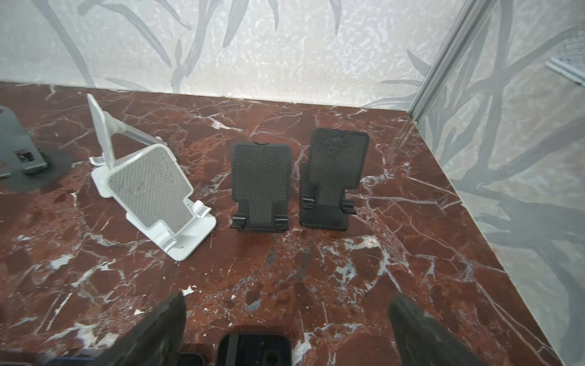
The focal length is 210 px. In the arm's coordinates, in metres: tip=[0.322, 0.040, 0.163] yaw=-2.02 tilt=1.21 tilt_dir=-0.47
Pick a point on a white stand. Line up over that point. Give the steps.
White stand: at (179, 244)
Spot straight below the gripper: (279, 348)
Error right in the picture ≈ -0.126 m
Error up in the picture ≈ 0.094 m
Picture right, in the arm's axes = (cos(yaw), sin(yaw)) = (cos(-2.02), sin(-2.02)) = (-0.434, -0.901)
Picture up, in the arm's axes = (-sin(yaw), cos(yaw)) = (0.901, -0.434)
Move = error right * picture right + error up * picture up = -0.126 * (-0.434, -0.901) + 0.094 * (0.901, -0.434) = (0.139, 0.073) m
New position = tip + move = (0.322, 0.040) + (0.139, 0.073) = (0.461, 0.113) m
Distance to move = sqrt(0.139^2 + 0.073^2) = 0.157 m
Lined up before moving (within 0.02 m)? 0.157 >= 0.02, so no
